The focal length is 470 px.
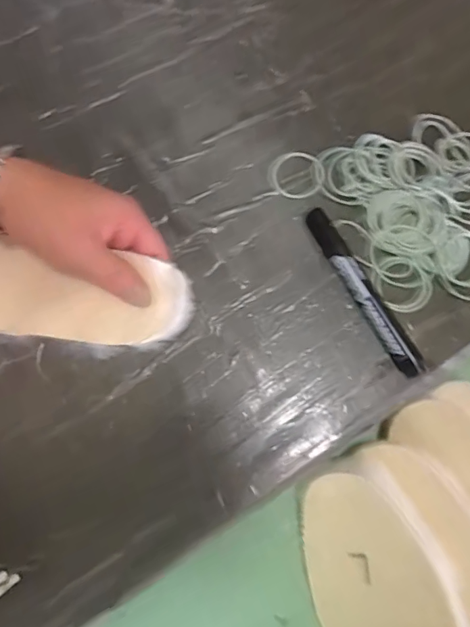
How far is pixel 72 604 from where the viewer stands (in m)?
0.310

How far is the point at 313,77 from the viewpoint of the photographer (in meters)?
0.399

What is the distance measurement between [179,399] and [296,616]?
0.599 ft

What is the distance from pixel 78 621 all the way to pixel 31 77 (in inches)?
16.40

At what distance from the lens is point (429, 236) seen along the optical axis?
1.139 feet

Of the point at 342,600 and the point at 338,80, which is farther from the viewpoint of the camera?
the point at 338,80

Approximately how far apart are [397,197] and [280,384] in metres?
0.172

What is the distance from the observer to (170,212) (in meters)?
0.373

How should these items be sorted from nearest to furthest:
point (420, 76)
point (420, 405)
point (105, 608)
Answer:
point (105, 608)
point (420, 405)
point (420, 76)

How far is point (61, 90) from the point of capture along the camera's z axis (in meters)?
0.394

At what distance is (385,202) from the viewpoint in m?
0.365

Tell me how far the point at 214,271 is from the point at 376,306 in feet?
0.404

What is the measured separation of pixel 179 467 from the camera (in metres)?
0.332

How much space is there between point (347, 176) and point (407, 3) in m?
0.190

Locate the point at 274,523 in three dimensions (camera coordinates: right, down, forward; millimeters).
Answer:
(30, 162, 369)

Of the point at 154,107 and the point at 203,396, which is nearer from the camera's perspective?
the point at 203,396

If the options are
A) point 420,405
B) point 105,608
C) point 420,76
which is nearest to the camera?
point 105,608

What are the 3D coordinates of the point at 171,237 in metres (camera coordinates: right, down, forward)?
(-0.050, -0.060, 0.369)

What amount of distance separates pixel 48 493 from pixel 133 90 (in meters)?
0.327

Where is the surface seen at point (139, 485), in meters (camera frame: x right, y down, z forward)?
(-0.066, 0.119, 0.330)

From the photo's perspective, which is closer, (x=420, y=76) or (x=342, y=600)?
(x=342, y=600)

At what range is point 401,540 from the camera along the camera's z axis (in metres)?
0.315

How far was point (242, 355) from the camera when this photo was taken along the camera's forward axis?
34.8 cm
